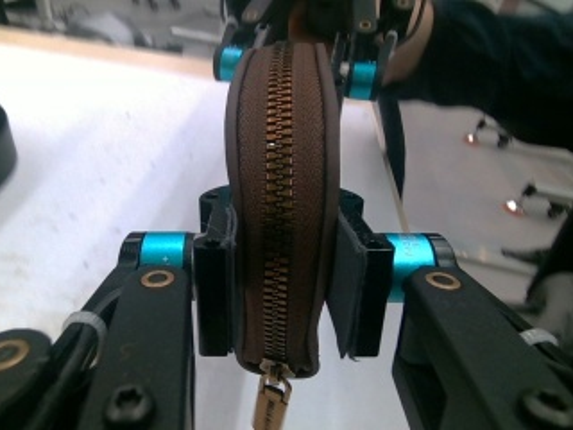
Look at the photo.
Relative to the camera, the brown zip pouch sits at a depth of 0.087 meters.
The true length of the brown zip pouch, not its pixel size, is 0.083 meters.
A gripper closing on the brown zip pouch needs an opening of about 0.023 meters.
